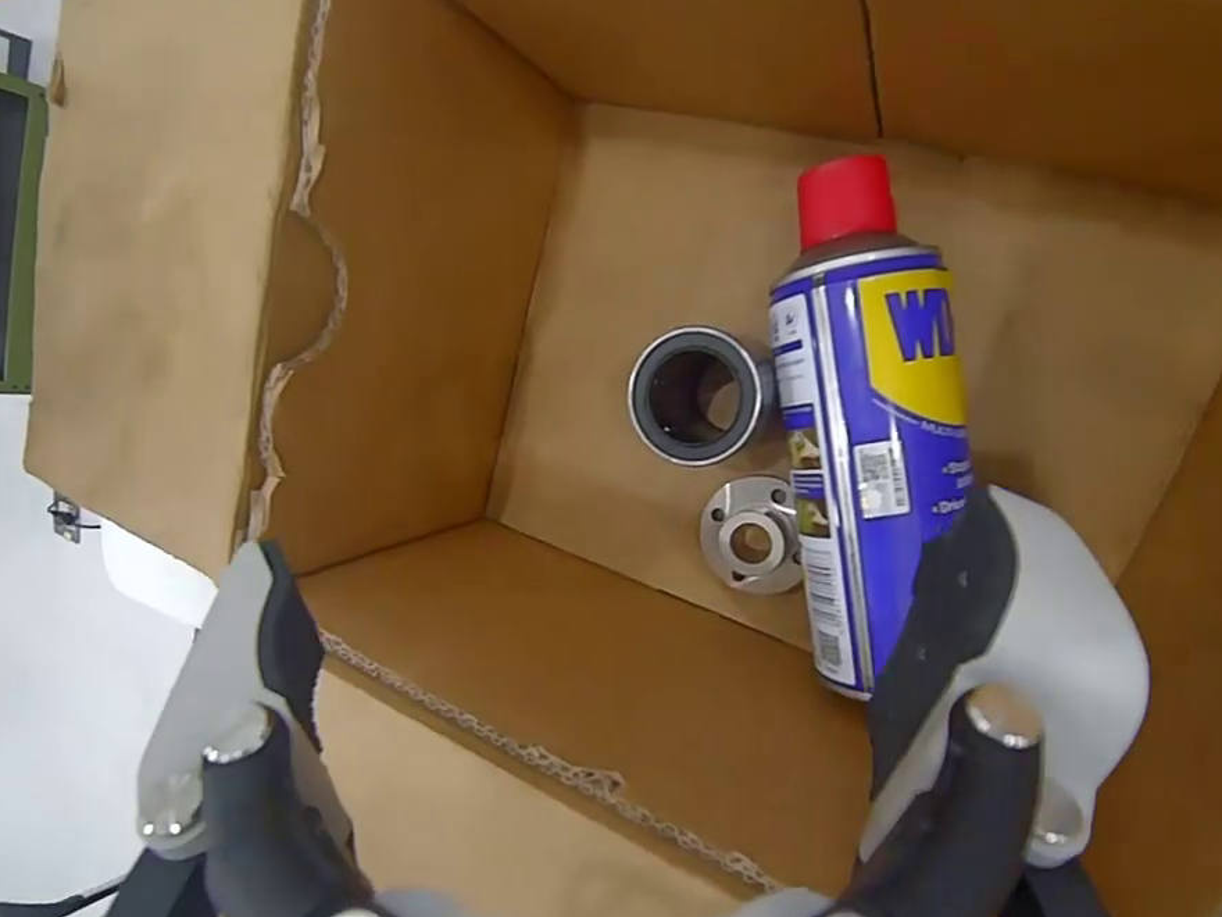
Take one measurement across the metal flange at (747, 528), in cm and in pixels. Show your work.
True size ≈ 5.6 cm
Endpoints: (740, 477), (757, 595)
Size in the image = √((757 − 740)² + (595 − 477)²) = 119 px
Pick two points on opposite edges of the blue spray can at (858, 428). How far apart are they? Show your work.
True size ≈ 6.2 cm
Endpoints: (788, 437), (966, 415)
Size in the image = √((966 − 788)² + (437 − 415)²) = 179 px
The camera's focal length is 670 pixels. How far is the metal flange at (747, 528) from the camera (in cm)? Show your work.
Distance = focal length × true size ÷ size in the image = 670 × 5.6 ÷ 119 = 31.5 cm
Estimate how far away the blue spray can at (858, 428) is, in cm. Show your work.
Distance = focal length × true size ÷ size in the image = 670 × 6.2 ÷ 179 = 23.2 cm
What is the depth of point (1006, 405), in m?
0.264
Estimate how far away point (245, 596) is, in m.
0.101
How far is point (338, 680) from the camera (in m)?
0.223
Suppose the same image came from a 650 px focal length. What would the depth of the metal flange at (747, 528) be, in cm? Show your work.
Distance = focal length × true size ÷ size in the image = 650 × 5.6 ÷ 119 = 30.6 cm
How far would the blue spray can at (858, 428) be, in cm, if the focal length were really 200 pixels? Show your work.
Distance = focal length × true size ÷ size in the image = 200 × 6.2 ÷ 179 = 6.9 cm
